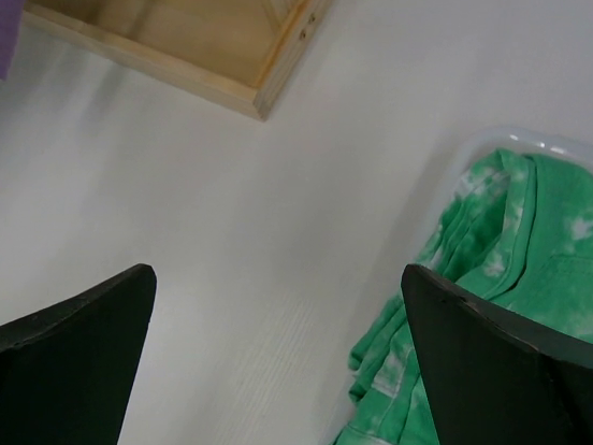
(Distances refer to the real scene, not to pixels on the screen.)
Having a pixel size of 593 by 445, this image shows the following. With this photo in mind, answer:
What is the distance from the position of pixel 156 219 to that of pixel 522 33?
0.47 m

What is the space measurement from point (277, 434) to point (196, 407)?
0.295ft

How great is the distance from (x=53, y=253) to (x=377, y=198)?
1.306 ft

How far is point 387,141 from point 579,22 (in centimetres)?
24.8

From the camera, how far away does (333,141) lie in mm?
480

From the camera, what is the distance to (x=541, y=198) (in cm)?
27.2

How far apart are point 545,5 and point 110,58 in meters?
0.54

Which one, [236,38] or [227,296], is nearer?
[227,296]

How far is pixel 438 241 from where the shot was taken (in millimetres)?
322

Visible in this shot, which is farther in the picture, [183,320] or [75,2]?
[75,2]

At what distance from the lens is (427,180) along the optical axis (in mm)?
449

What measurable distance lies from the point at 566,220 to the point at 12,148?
64.4 centimetres

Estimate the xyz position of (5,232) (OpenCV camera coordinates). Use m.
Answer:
(-0.377, 0.013, 0.532)

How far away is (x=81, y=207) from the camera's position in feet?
1.71

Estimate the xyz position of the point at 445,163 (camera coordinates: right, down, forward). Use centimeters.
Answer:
(15.8, -6.2, 45.0)

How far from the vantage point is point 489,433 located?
0.297ft

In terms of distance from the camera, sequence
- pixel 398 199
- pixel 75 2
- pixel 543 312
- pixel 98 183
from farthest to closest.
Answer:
pixel 75 2
pixel 98 183
pixel 398 199
pixel 543 312

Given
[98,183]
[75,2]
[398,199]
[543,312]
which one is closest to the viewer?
[543,312]

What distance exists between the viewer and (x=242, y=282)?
459 mm

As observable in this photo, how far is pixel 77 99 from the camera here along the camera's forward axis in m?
0.56

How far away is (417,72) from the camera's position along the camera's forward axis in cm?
48.2

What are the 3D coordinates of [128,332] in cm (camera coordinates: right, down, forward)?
(-5.0, 3.3, 12.4)
